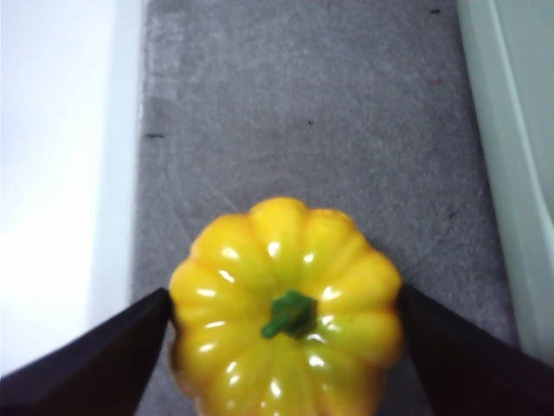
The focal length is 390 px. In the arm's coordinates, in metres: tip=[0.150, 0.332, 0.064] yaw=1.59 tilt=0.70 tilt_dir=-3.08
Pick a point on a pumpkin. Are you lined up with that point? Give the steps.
Pumpkin: pixel (287, 339)
Where the gripper would land if it went straight down: (287, 300)
Offset right in the image ≈ 0.000 m
Offset up in the image ≈ -0.011 m
Image right, in the arm's axes = (cos(yaw), sin(yaw)) = (cos(1.59), sin(1.59)) = (-0.019, 1.000)
Image up, in the arm's axes = (-sin(yaw), cos(yaw)) = (-1.000, -0.019)
Move = offset right × image right + offset up × image up = 0.000 × (-0.019, 1.000) + (-0.011) × (-1.000, -0.019) = (0.011, 0.000) m
Goal = tip + move = (0.150, 0.332) + (0.011, 0.000) = (0.161, 0.332) m
Length of the move = √(0.011² + 0.000²) = 0.011 m
Lined up (within 0.02 m)? 0.011 < 0.02, so yes
